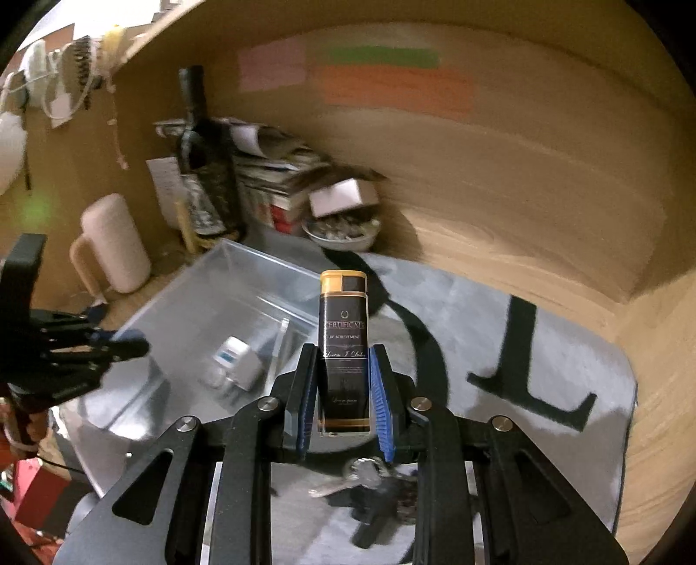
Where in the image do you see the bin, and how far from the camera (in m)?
(244, 313), 0.299 m

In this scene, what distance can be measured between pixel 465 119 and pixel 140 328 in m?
0.418

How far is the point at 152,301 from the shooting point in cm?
20.9

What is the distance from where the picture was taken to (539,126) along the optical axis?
0.670 feet

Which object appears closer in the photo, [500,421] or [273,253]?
[500,421]

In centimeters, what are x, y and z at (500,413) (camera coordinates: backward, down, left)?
(-20.4, 11.9, -15.2)

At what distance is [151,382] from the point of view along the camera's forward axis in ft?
0.739

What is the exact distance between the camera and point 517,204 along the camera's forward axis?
0.281 metres

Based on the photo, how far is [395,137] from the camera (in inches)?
12.39

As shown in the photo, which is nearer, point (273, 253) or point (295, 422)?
point (295, 422)

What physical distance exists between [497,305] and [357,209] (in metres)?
0.228

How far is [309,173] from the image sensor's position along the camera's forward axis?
335 millimetres

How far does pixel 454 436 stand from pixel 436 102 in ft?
1.123

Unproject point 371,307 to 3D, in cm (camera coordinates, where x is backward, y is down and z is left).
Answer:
(-30.5, 2.1, -3.4)

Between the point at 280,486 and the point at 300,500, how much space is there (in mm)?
19

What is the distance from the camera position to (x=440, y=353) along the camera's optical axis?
25.9 cm

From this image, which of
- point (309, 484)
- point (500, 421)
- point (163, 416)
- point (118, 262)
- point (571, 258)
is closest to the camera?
point (500, 421)

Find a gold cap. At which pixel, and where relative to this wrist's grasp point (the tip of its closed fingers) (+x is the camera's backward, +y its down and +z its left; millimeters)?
(332,282), offset (-1, -39, 5)

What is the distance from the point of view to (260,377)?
238 millimetres
